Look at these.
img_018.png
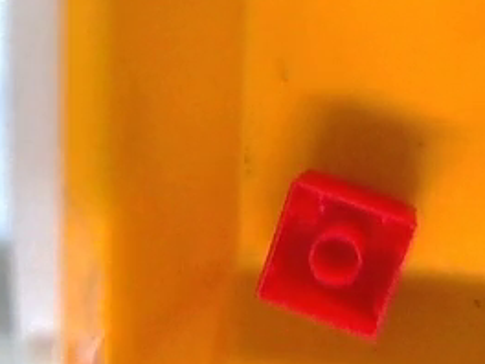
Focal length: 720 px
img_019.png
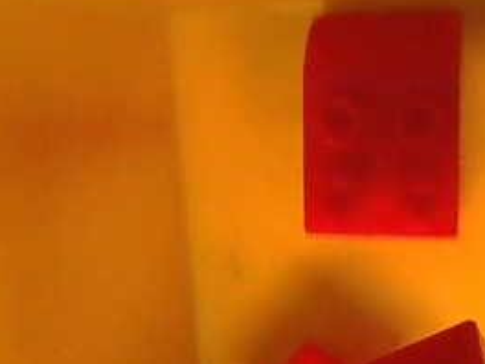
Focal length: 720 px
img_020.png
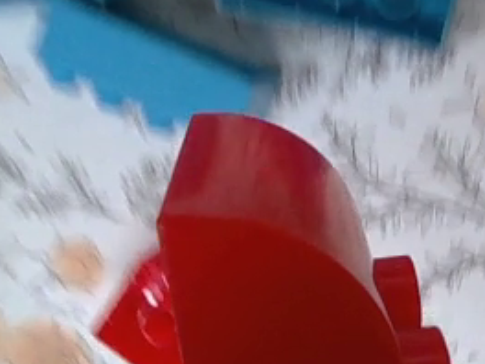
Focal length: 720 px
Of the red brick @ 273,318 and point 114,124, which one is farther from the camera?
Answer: point 114,124
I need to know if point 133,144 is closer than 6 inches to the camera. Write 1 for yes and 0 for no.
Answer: 0
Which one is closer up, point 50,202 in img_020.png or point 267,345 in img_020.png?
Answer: point 267,345 in img_020.png
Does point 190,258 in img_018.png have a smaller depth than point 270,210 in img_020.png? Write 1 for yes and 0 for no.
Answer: 0
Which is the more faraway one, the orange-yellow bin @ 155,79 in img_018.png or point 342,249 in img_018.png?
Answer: point 342,249 in img_018.png
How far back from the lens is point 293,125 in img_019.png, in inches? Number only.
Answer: 6.6
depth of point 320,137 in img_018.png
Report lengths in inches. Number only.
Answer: 7.7
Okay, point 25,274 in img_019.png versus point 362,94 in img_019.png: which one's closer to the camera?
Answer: point 25,274 in img_019.png
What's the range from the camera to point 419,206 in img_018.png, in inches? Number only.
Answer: 7.5
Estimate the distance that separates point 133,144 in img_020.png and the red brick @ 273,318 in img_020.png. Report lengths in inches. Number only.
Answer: 7.1
